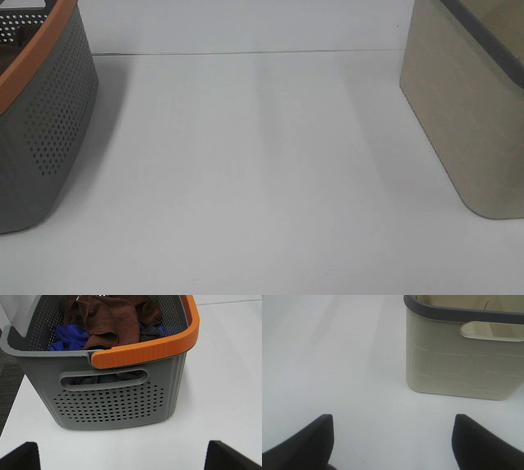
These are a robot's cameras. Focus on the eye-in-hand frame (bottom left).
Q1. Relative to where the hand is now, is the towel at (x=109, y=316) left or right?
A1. left

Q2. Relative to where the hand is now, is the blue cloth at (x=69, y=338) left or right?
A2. left

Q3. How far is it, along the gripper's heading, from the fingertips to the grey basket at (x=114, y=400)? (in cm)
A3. roughly 22.6 cm

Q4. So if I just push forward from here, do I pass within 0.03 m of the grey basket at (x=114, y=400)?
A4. no

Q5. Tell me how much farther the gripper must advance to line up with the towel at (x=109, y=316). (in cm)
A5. roughly 37.6 cm

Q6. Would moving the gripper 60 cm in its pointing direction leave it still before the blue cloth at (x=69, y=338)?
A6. no

